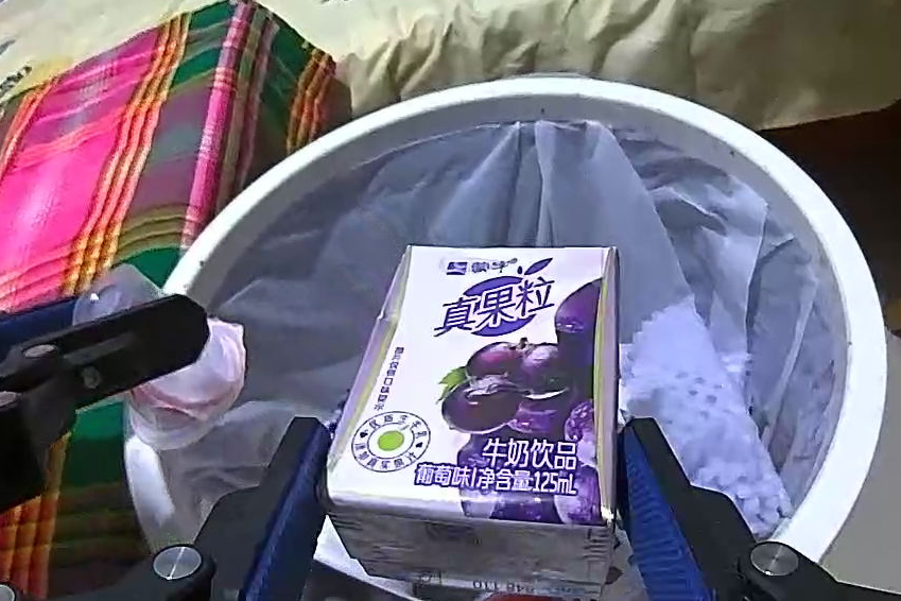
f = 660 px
grip width for the purple drink carton at (472, 462) - 4.9 cm
